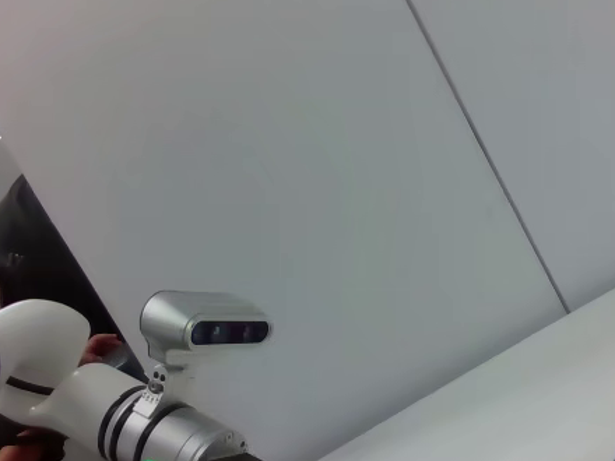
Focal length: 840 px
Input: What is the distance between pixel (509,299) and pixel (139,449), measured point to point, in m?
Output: About 0.441m.
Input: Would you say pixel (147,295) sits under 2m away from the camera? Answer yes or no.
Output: Yes
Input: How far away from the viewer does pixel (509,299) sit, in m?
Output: Around 0.834m.
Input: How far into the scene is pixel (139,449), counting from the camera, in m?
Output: Approximately 0.522m.
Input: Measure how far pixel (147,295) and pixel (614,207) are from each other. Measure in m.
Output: That's roughly 0.465m.
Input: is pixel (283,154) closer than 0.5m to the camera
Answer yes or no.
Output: No
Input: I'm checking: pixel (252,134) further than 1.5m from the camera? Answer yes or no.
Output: No
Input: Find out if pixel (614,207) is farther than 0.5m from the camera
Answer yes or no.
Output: Yes
